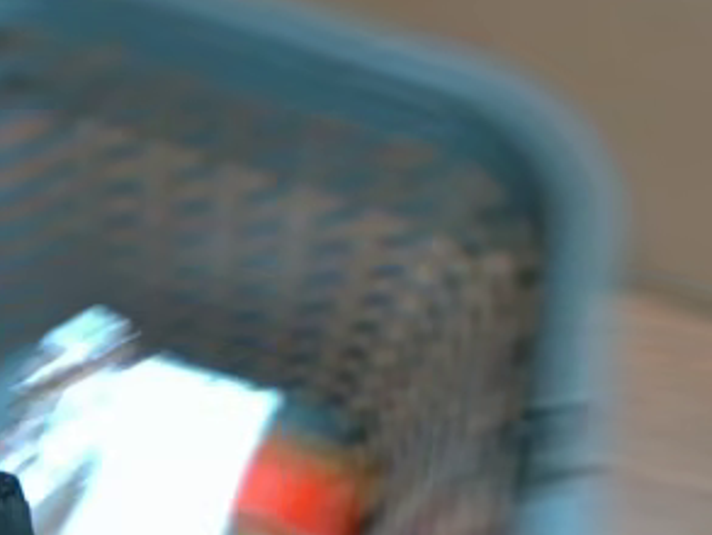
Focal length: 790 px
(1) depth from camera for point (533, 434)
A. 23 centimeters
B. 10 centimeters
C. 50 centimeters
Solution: A. 23 centimeters
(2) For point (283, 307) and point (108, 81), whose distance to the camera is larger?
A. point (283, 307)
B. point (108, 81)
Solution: A. point (283, 307)
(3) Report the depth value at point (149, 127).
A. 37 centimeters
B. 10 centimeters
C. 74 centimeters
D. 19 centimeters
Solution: A. 37 centimeters
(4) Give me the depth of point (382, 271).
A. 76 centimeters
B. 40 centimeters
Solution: B. 40 centimeters
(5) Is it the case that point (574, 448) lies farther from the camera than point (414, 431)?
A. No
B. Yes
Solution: A. No
